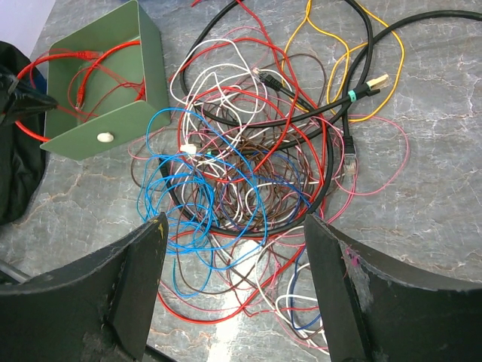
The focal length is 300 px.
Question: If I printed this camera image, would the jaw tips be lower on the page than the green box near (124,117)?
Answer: Yes.

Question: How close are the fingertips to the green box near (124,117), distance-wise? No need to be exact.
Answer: Distance is 0.31 meters.

